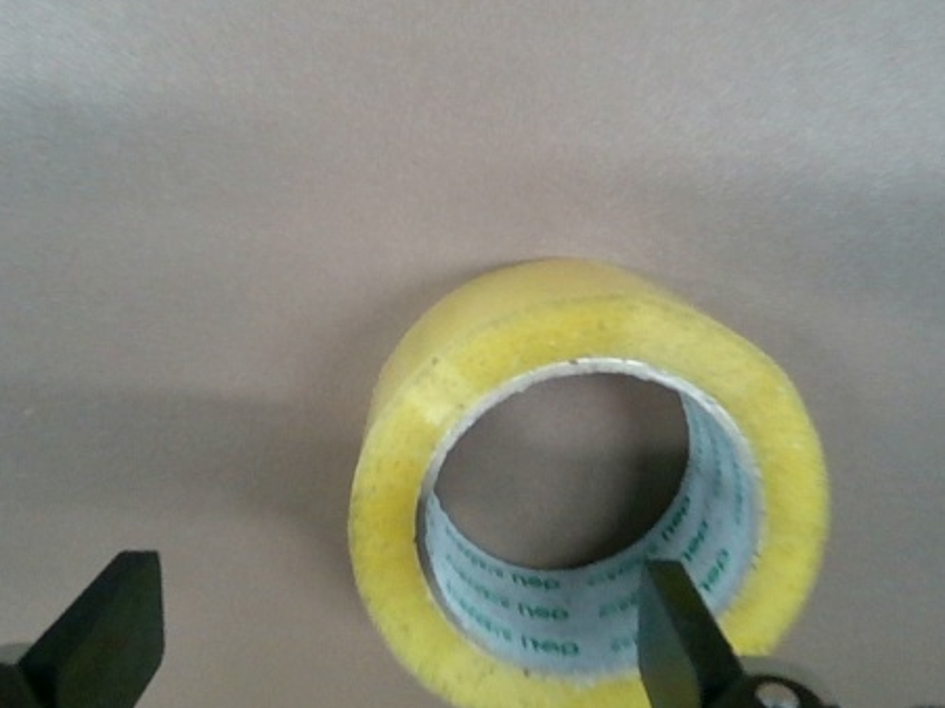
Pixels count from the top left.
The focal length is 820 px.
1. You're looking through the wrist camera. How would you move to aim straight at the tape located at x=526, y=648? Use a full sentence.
Lining the jaws up with the tape located at x=526, y=648 requires a translation of 0.029m right and 0.029m down.
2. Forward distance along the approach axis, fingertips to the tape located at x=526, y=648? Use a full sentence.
Ignoring sideways offset, the tape located at x=526, y=648 is ahead of the fingertips along the gripper's pointing direction by 0.035m.
